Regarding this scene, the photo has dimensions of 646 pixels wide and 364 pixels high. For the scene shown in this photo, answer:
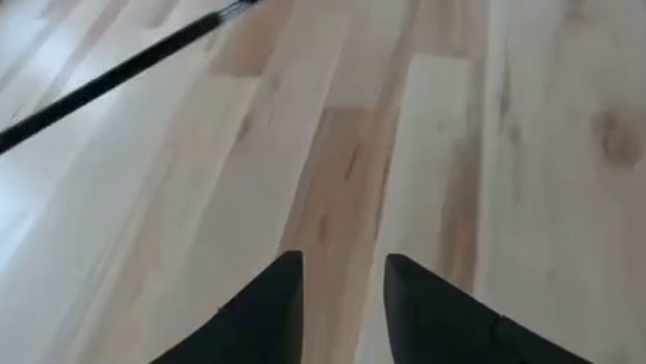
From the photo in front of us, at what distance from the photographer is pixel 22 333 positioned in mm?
206

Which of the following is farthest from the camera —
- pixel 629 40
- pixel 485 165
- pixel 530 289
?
pixel 629 40

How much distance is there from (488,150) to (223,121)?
0.15 m

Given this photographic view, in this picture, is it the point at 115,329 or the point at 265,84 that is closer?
the point at 115,329

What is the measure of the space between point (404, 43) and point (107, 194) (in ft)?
0.65

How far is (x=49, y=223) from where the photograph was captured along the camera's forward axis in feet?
0.79

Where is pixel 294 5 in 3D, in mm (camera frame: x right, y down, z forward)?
(-21, -126, 342)

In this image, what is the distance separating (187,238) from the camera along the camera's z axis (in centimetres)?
22.9

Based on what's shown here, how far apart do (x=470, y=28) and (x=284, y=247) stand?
0.19m

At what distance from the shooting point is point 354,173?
243 mm

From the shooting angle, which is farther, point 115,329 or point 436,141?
point 436,141

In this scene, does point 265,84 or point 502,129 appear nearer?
point 502,129

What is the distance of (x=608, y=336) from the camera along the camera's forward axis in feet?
0.60

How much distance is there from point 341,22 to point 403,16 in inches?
1.62

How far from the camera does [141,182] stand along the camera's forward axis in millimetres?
253

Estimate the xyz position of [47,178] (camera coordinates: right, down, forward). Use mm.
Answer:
(-155, -2, 262)

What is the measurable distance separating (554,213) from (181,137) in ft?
0.65

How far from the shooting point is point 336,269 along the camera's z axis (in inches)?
8.32

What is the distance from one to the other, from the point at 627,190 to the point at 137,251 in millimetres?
233

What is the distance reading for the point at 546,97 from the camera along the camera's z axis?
0.26 m

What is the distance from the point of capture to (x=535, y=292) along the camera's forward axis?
19.6 centimetres

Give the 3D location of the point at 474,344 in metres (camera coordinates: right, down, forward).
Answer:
(0.021, 0.022, 0.065)

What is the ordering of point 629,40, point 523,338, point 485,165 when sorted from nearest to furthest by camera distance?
point 523,338 → point 485,165 → point 629,40
